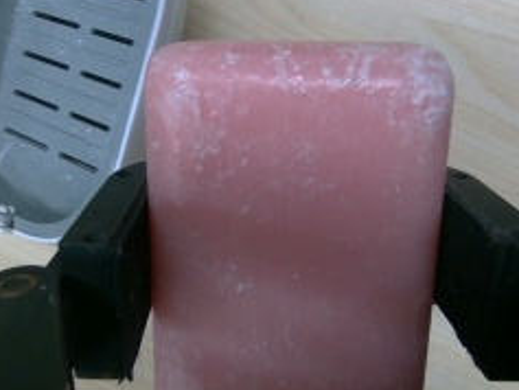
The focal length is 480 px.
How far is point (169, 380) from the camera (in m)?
0.085
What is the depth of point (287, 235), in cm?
7.7
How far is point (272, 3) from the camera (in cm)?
20.5
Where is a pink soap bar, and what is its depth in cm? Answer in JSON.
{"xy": [301, 128], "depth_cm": 7.4}
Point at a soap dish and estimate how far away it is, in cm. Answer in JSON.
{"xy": [49, 5], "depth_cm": 18.9}
